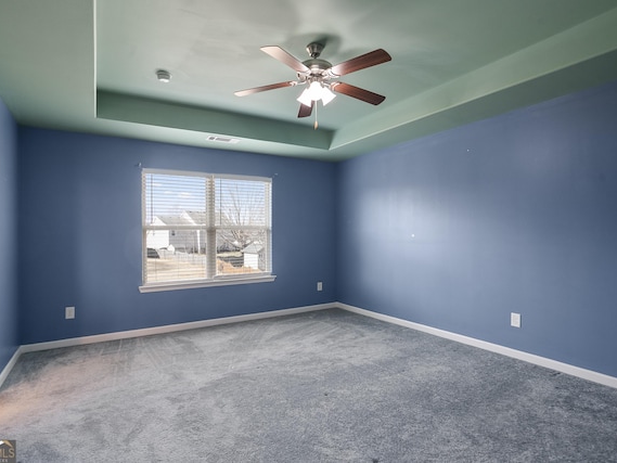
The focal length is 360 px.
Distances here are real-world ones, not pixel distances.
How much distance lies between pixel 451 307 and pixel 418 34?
2898 mm

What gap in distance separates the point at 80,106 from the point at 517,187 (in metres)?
4.12

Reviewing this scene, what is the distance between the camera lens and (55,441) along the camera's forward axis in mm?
2081

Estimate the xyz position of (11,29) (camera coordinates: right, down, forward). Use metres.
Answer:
(-1.65, -1.12, 1.95)

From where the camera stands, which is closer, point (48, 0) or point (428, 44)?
point (48, 0)

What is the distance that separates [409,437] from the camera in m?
2.20

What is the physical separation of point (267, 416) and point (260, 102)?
301 centimetres

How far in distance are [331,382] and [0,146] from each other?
11.1 ft

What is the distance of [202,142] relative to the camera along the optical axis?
4.46 meters

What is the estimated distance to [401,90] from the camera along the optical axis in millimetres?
3650

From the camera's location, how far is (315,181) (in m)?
5.70

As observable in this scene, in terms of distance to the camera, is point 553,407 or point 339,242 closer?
point 553,407

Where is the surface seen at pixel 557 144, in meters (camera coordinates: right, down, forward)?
(2.20, -0.77, 3.32)

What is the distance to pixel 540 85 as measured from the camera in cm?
297

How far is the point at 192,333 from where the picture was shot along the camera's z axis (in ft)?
14.4

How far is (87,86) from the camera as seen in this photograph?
2735 mm

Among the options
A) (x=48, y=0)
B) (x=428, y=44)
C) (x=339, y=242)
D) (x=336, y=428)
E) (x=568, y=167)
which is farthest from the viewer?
(x=339, y=242)

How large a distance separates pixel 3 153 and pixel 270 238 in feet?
10.4

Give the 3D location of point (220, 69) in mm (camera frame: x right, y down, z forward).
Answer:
(-753, -1380, 3083)

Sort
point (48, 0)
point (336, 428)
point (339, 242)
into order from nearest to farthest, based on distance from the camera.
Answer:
point (48, 0), point (336, 428), point (339, 242)

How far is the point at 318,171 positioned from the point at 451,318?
286 cm

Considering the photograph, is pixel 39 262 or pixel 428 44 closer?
pixel 428 44

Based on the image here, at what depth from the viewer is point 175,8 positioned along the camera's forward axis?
7.29ft
